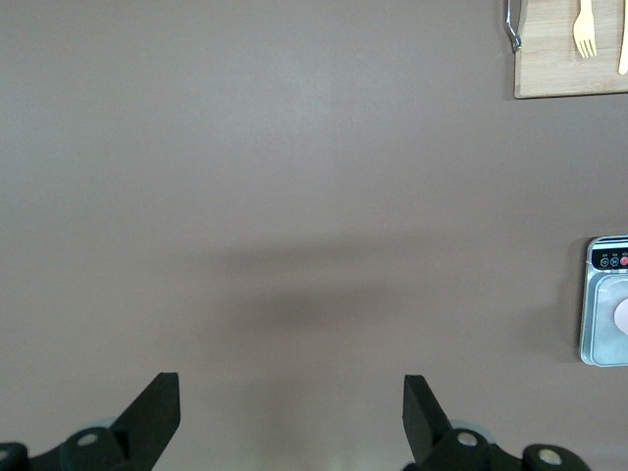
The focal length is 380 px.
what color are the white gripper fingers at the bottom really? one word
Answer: Black
Give the 3D distance separating the surface at 549,44 and the scale at 608,299.
Answer: About 37.0 cm.
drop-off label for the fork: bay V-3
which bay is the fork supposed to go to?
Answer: The fork goes to bay V-3.
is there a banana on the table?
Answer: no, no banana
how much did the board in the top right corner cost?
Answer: Can't tell the board's price from a photo.
What distance is the scale at 608,299 from the camera at?
Answer: About 54.9 cm.
